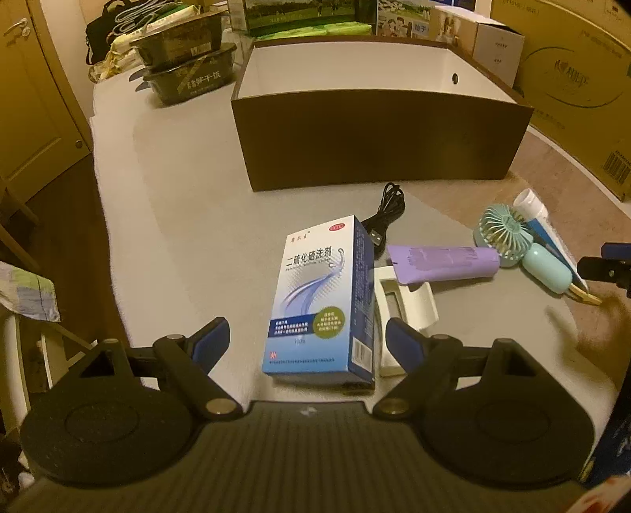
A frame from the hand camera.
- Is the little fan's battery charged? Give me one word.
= Unknown
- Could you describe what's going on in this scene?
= A dark gripper reaches over a table with a pale covering, facing a blue and white medicine-style box, a purple tube, a coiled black cable and a small teal fan. Behind them sits a large open brown box with a white interior, with more boxes and black plastic containers at the back. A door and a dark floor are visible to the left.
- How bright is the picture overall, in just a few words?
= Fairly dim, with a yellowish tint.
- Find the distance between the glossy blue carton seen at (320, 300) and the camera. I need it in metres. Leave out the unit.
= 0.19
